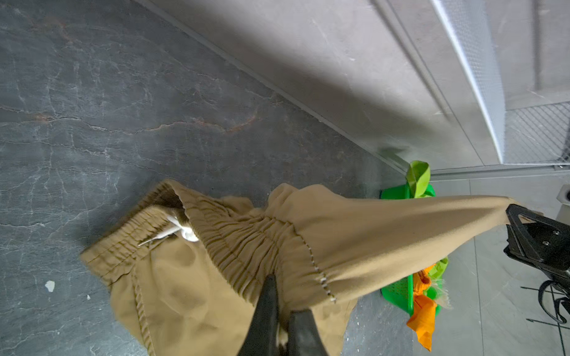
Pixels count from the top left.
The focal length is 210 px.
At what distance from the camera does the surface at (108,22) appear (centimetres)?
Roughly 24.4 centimetres.
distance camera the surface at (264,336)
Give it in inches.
2.6 inches.
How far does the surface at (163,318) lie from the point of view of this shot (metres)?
0.219 metres from the camera.
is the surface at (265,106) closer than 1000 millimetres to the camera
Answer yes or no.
Yes
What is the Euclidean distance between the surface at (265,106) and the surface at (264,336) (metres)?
My estimate is 0.373 metres.
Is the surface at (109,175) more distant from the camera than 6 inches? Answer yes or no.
Yes
